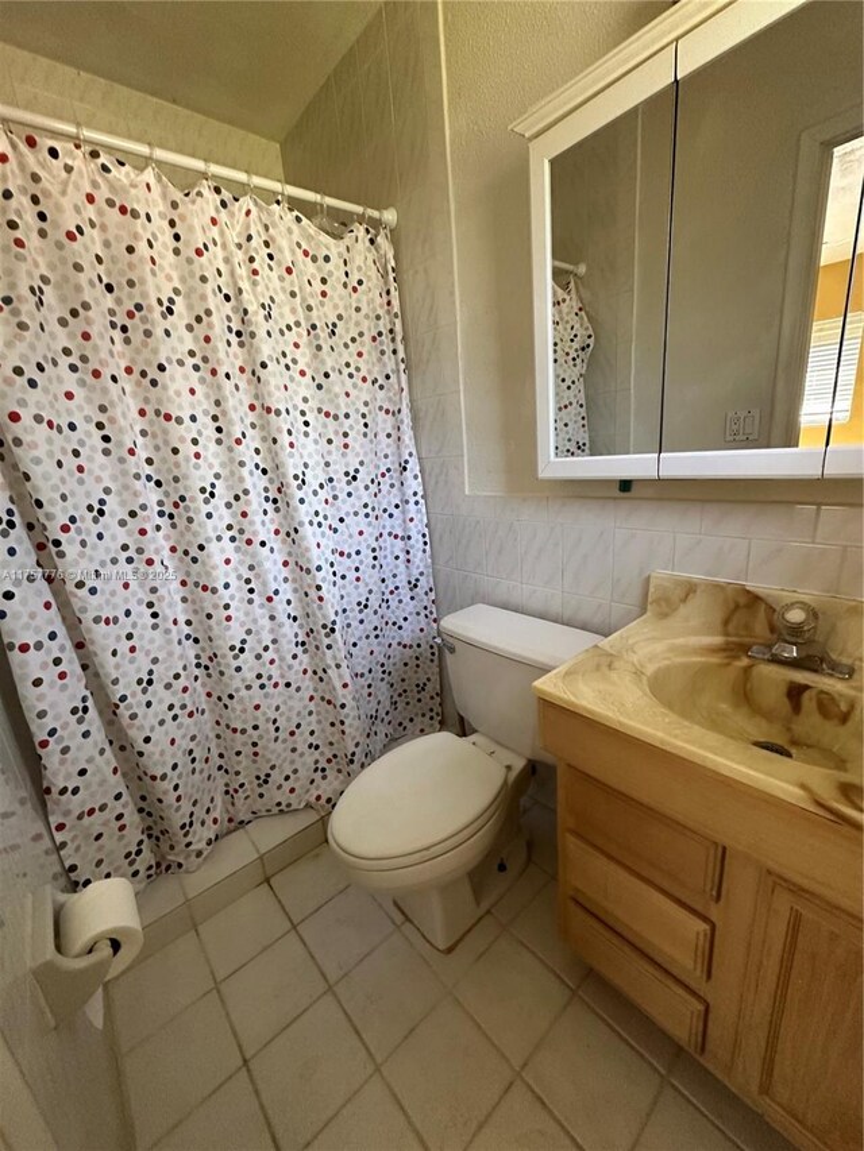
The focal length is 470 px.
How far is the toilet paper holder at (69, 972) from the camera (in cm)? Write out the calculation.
Endpoints: (42, 891), (83, 1012)
Actual size: about 17.0 cm
Size in pixels = sqrt((83 - 42)^2 + (1012 - 891)^2) = 128 px
Depth = focal length * actual size / size in pixels = 470 * 17.0 / 128 = 62.4 cm
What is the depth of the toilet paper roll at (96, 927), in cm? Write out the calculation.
Endpoints: (110, 878), (109, 981)
Actual size: about 15.5 cm
Size in pixels = sqrt((110 - 109)^2 + (981 - 878)^2) = 103 px
Depth = focal length * actual size / size in pixels = 470 * 15.5 / 103 = 70.7 cm
